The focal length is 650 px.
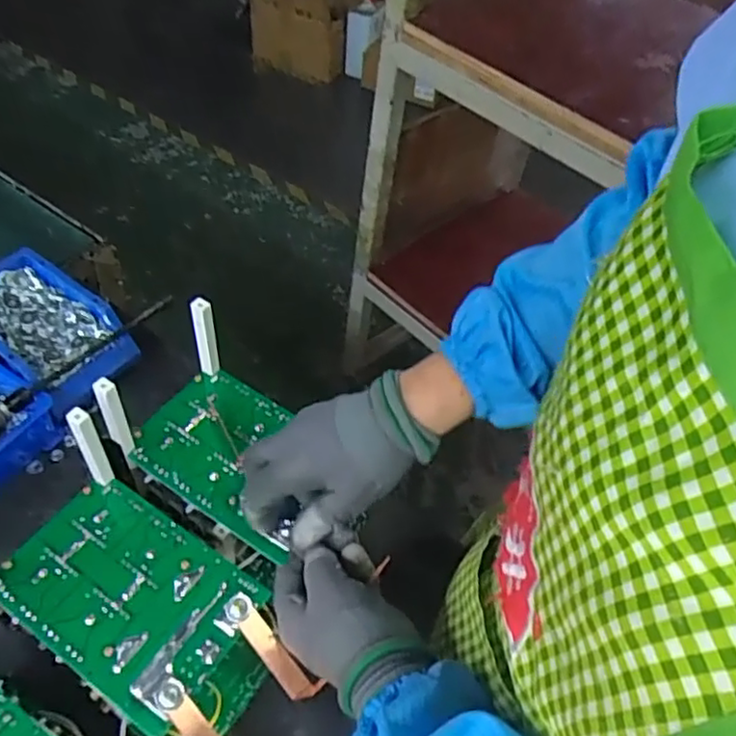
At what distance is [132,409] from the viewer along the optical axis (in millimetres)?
698

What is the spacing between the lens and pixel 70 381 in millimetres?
644

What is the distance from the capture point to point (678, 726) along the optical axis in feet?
0.58

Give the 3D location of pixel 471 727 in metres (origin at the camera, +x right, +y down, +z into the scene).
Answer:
(0.050, 0.173, 0.319)

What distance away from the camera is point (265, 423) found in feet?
1.77

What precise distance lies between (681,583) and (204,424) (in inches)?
16.23

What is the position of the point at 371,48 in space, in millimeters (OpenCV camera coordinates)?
(11, -1101, 2226)

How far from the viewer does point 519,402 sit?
40.8cm

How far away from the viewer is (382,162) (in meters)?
1.10

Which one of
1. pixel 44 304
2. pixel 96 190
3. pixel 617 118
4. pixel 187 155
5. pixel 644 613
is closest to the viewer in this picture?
pixel 644 613

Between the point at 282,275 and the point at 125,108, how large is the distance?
0.94 m

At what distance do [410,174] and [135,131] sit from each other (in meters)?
1.38

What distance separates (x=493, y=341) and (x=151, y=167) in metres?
1.93

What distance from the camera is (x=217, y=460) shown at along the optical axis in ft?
1.69

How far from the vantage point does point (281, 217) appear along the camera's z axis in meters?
1.97

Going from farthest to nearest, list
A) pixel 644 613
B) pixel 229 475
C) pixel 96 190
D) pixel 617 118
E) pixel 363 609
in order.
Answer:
pixel 96 190 → pixel 617 118 → pixel 229 475 → pixel 363 609 → pixel 644 613

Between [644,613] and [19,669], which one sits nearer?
[644,613]

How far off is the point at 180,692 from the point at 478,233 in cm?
117.3

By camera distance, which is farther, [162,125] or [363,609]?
[162,125]

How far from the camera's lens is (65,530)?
46.9 centimetres

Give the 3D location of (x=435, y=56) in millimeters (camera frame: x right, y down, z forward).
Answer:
(91, -419, 872)

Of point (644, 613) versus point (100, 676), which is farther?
point (100, 676)

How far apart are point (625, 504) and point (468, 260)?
3.947 ft
